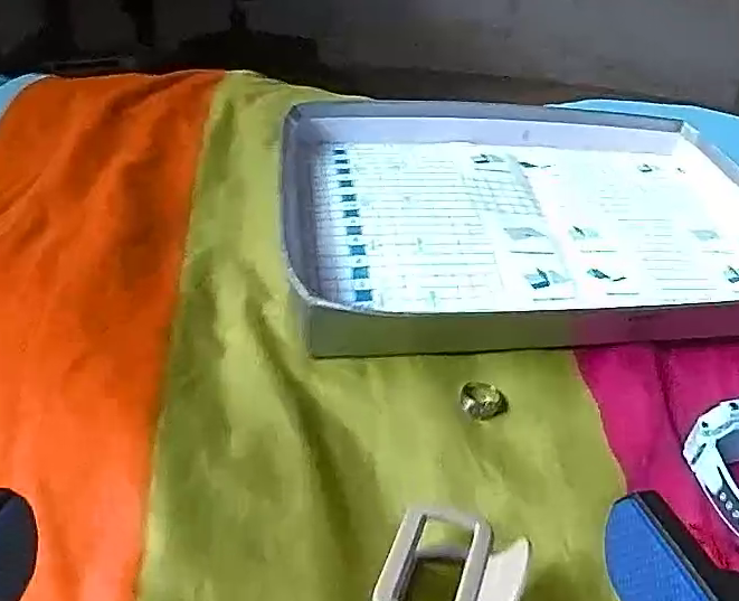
Is the spot at (711, 57) in excess of 390 cm from the lens? True or false?
False.
Which is further into the scene, the spot at (68, 546) or the spot at (22, 392)? Answer in a sentence.
The spot at (22, 392) is the more distant one.
Find the distance between the spot at (89, 445) and the camera. In cm, please. Roughly is fine. Tell me briefly.
Depth: 26 cm.
The spot at (290, 470) closer than the spot at (464, 8)? True or false?
True.
Measure how far the spot at (290, 470) and the spot at (22, 392) are from each other. In cm, please. Roughly is fine. Tell me briefly.
Somewhere around 12 cm.
If I drew a straight line from the spot at (154, 405) to the spot at (711, 57), how long would it be in cm? Roughly is fine. Tell me briefly.
About 248 cm apart.
